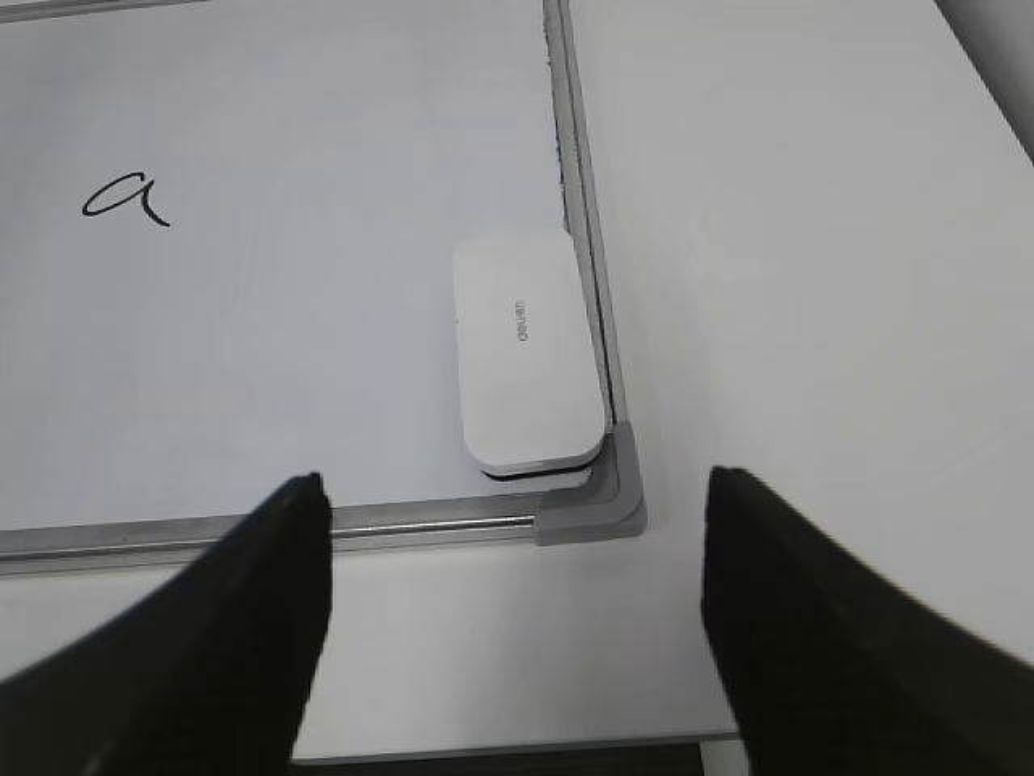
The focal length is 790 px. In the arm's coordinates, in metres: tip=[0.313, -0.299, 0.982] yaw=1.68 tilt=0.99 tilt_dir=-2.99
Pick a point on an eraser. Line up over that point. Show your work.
Eraser: pixel (521, 350)
Going straight down, the gripper lands at: (537, 722)
Error right in the picture ≈ -0.003 m
Error up in the picture ≈ 0.146 m
Picture right, in the arm's axes = (cos(yaw), sin(yaw)) = (cos(1.68), sin(1.68)) = (-0.109, 0.994)
Picture up, in the arm's axes = (-sin(yaw), cos(yaw)) = (-0.994, -0.109)
Move = error right · picture right + error up · picture up = -0.003 · (-0.109, 0.994) + 0.146 · (-0.994, -0.109) = (-0.145, -0.019) m
Target = tip + move = (0.313, -0.299) + (-0.145, -0.019) = (0.168, -0.318) m
Length of the move = √((-0.145)² + (-0.019)²) = 0.146 m
Lined up before the move (within 0.02 m)? 0.146 ≥ 0.02, so no
